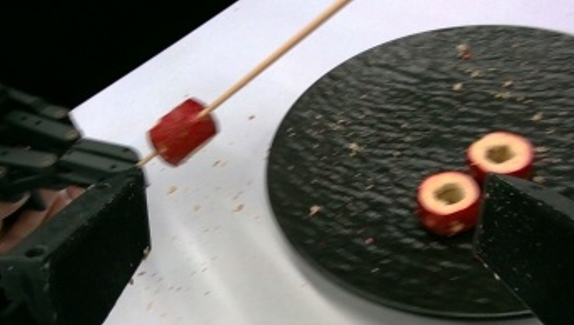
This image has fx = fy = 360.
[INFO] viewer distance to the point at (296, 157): 9.5 inches
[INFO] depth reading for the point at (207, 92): 15.0 inches
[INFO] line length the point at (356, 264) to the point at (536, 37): 7.3 inches
